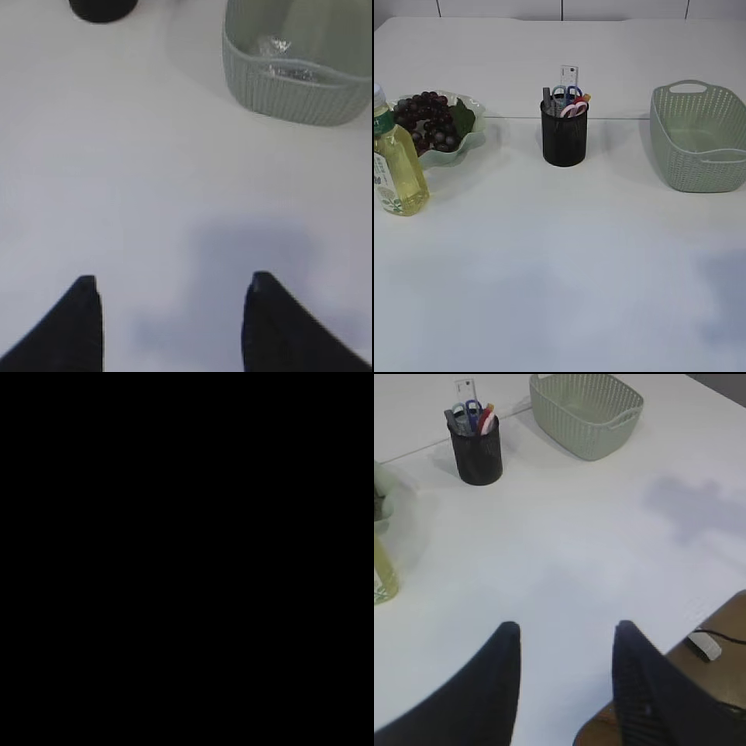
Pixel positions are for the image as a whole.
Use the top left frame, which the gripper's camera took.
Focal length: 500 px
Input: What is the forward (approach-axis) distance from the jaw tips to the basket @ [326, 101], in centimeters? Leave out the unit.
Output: 33.1
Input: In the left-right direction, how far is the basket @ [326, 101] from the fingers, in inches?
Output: 5.7 right
